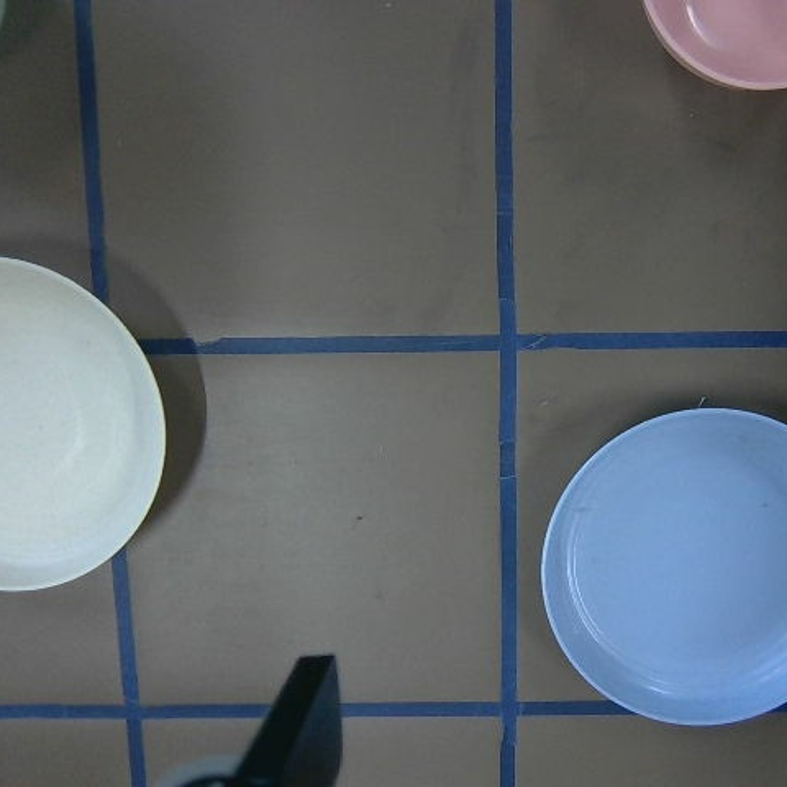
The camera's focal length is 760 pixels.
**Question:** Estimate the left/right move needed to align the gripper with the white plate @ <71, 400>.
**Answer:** 278 millimeters left

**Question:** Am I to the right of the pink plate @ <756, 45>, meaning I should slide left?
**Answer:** no

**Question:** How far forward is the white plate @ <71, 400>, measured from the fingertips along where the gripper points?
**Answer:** approximately 297 millimeters

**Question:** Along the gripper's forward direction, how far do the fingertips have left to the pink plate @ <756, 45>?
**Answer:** approximately 298 millimeters

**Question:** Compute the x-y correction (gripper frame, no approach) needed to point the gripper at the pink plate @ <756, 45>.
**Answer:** 125 millimeters right; 228 millimeters up

